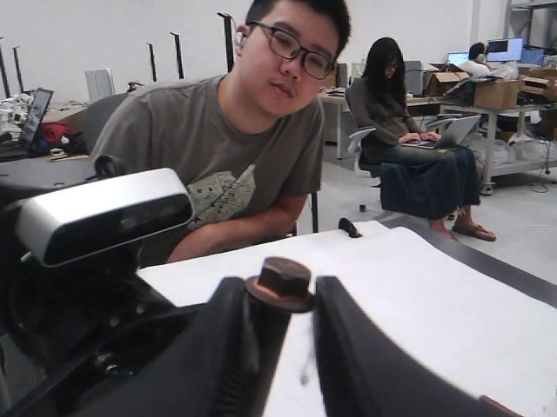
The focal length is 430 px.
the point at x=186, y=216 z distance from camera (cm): 22.2
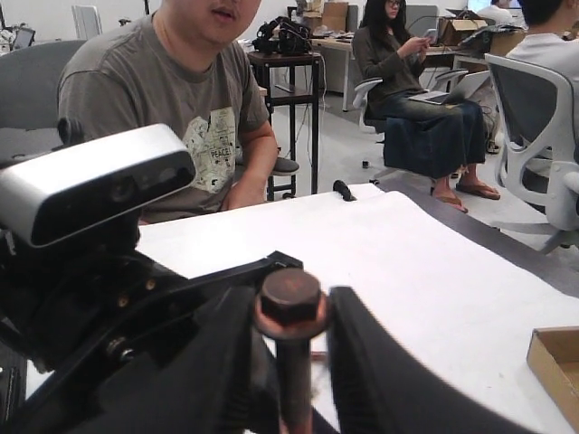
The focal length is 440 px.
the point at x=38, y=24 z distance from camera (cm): 332.1
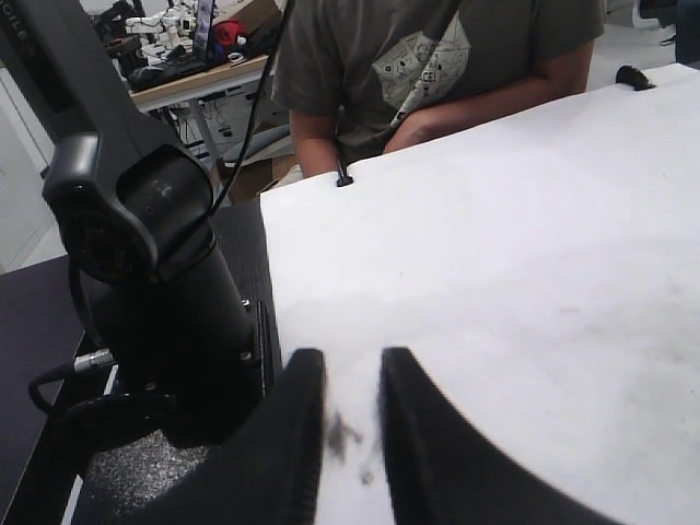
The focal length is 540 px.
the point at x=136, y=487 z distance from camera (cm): 33.2
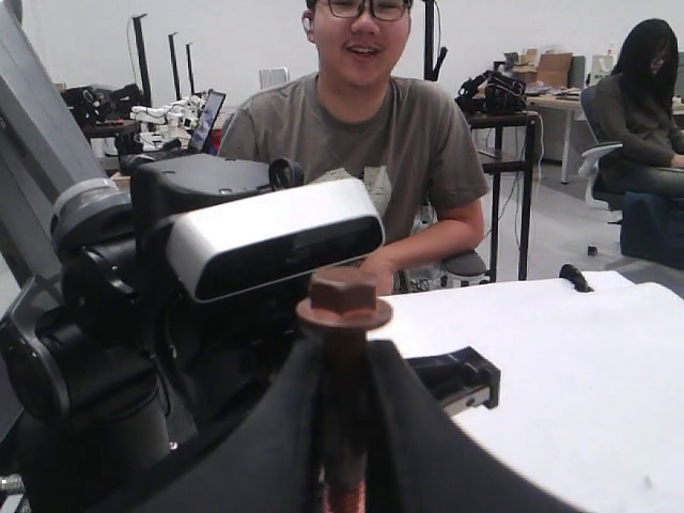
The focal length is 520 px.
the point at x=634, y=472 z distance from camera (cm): 41.9
